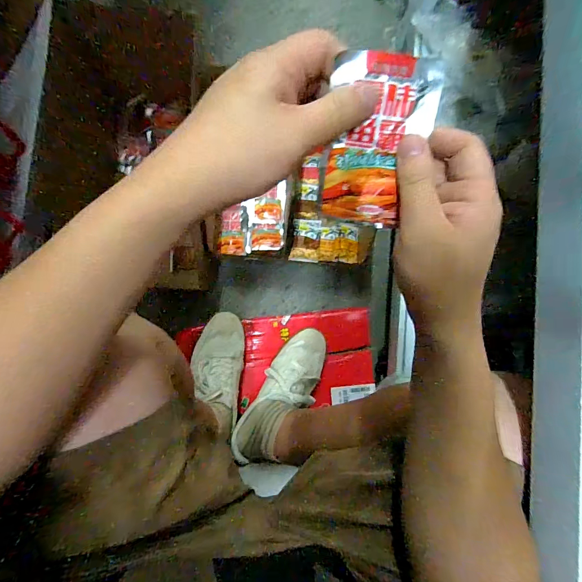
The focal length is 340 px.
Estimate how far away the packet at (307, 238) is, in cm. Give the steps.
Edges: (307, 219), (303, 262)
Physical size ~ 8.3 cm
Apparent size = sqrt((307 - 303)**2 + (262 - 219)**2) = 43 px
Distance from the camera = focal length * physical size / apparent size = 340 * 8.3 / 43 = 65.6 cm
